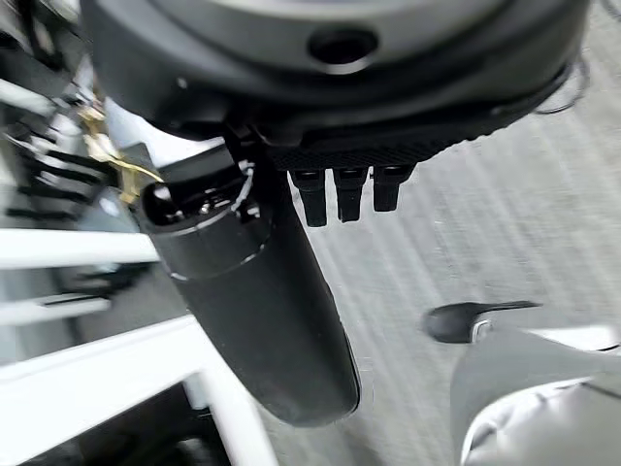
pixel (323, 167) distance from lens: 8.1cm
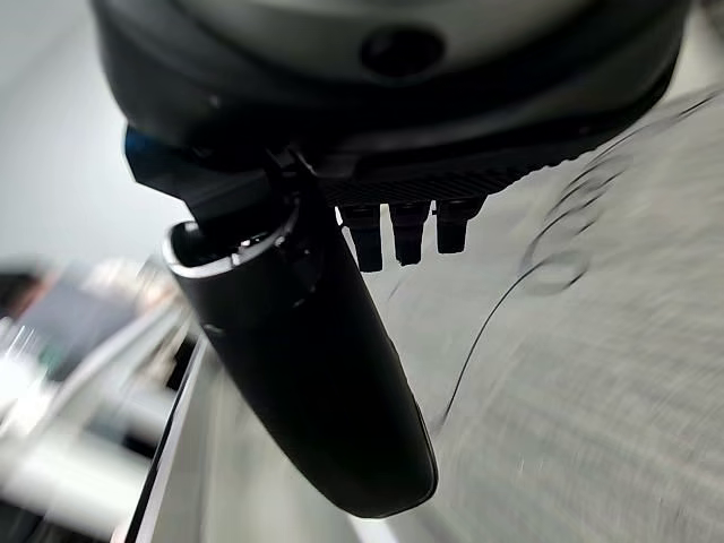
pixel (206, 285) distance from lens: 6.3cm
